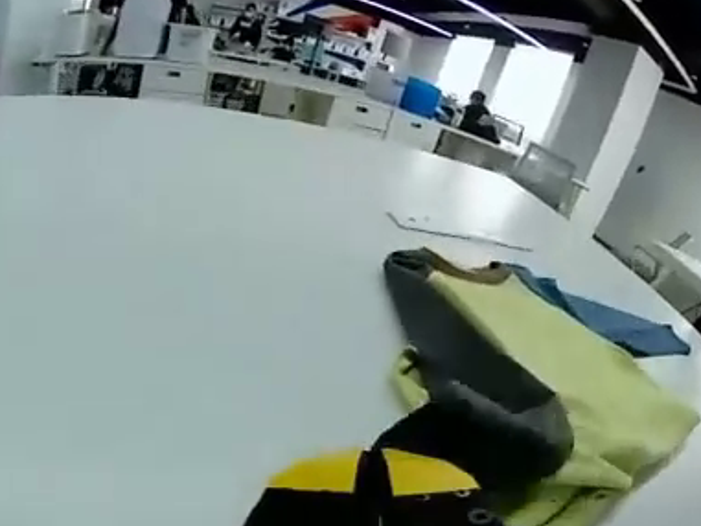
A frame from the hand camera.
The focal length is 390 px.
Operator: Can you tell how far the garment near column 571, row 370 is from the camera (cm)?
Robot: 33.3 centimetres
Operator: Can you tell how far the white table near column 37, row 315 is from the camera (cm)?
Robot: 20.5 centimetres
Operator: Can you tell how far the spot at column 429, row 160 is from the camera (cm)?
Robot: 104.9 centimetres
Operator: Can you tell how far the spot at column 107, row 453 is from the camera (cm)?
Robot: 15.2 centimetres
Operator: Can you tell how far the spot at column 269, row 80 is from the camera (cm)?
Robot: 216.8 centimetres
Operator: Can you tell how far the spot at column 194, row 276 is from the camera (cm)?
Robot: 30.6 centimetres
